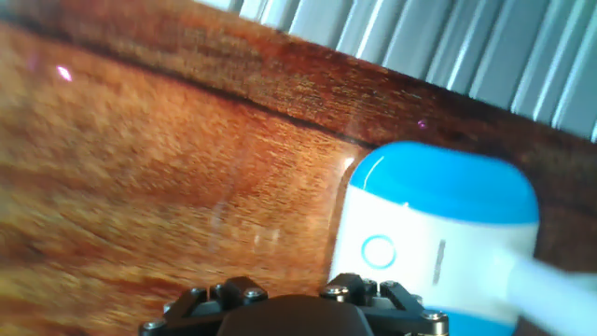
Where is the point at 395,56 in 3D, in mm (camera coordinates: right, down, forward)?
(76, -87, 341)

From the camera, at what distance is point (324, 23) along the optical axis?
1.091 feet

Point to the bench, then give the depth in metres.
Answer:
(140, 149), 0.325 metres

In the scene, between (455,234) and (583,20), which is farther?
(583,20)

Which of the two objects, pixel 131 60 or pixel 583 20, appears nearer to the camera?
pixel 131 60

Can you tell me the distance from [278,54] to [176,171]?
12.1cm

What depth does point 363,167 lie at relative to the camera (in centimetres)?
32.8

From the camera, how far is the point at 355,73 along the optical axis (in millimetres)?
338

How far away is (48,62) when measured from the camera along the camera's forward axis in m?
0.313

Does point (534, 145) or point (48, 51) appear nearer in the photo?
point (48, 51)

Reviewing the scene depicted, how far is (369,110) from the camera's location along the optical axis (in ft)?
1.121

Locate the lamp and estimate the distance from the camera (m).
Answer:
(439,238), 0.321 m

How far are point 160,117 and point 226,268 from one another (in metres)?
0.130

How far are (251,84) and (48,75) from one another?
0.490 feet

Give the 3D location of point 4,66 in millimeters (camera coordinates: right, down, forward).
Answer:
(-218, -72, 309)

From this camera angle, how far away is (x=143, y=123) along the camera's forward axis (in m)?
0.324

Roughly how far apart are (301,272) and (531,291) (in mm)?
165

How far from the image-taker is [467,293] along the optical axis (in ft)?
1.062

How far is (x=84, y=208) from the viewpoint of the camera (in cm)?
32.4
